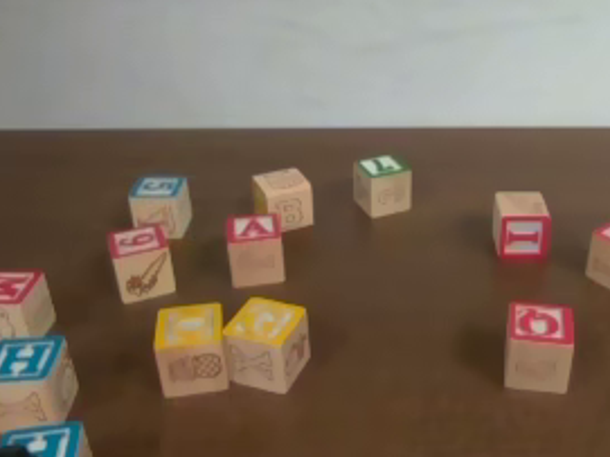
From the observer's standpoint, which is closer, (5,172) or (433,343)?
(433,343)

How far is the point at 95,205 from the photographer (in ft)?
1.763

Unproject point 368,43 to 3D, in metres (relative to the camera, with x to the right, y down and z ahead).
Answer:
(0.053, -0.150, 0.593)

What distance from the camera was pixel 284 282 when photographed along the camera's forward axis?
17.26 inches

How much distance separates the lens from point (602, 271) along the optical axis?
40.8 cm

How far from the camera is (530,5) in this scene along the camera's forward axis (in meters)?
0.562

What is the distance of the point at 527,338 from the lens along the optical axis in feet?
1.085

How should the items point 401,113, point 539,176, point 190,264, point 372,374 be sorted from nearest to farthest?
point 372,374 < point 190,264 < point 539,176 < point 401,113

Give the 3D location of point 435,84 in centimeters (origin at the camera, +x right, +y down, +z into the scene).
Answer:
(11.1, -12.1, 60.6)

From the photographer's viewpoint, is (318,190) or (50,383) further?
(318,190)

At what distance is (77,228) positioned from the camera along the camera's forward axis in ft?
1.673

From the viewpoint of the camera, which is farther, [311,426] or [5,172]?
[5,172]

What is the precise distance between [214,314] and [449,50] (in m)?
0.336

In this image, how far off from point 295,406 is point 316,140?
31.0cm

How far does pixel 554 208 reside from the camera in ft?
1.622

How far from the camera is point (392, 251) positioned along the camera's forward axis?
1.514 ft

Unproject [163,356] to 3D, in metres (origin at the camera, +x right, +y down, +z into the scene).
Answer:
(-0.064, 0.059, 0.350)

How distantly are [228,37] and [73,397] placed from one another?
1.110ft

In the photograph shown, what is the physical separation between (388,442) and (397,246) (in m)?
0.164

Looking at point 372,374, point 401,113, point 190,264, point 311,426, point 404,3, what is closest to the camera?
point 311,426

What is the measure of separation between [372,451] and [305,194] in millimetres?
201

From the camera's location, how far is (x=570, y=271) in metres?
0.428

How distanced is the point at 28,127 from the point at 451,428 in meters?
0.485
